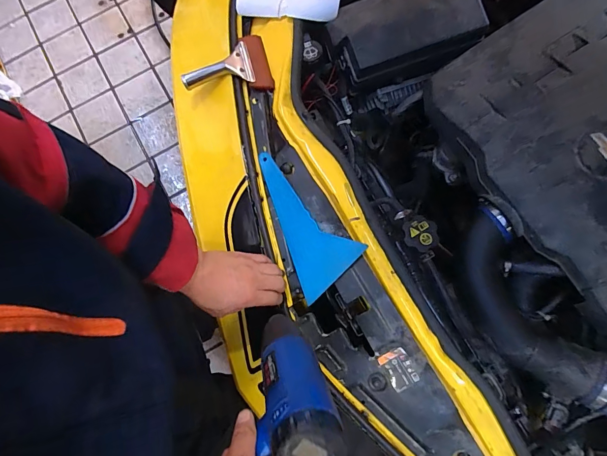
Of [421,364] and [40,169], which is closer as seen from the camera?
[40,169]

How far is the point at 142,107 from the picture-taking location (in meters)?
1.704

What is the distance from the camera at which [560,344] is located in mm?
569

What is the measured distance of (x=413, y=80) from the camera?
762mm

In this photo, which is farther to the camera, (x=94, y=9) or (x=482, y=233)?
(x=94, y=9)

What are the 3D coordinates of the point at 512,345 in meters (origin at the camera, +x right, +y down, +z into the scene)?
(0.350, 0.197, 0.594)

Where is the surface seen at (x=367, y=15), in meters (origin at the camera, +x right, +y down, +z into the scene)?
(0.120, -0.399, 0.666)

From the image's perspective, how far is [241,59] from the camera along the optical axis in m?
0.704

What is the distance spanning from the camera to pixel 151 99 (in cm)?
171.2

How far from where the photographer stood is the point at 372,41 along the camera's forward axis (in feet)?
2.174

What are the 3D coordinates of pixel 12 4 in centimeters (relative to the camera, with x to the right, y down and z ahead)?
(-165.2, -126.5, 201.2)

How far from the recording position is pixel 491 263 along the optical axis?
25.53 inches

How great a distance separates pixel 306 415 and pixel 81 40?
225.3 cm

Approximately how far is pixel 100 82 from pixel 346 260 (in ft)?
6.059

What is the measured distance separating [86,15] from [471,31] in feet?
6.766

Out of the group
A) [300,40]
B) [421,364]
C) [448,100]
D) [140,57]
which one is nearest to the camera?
[421,364]

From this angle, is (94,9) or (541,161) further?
(94,9)

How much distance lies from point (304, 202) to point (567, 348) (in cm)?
48.6

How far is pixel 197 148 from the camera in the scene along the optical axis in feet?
4.907

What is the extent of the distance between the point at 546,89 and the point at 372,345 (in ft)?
1.670

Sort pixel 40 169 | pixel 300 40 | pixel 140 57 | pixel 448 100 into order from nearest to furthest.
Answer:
pixel 40 169 → pixel 448 100 → pixel 300 40 → pixel 140 57

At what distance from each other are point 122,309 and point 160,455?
0.379 ft

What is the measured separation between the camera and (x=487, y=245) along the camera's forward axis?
0.657 meters
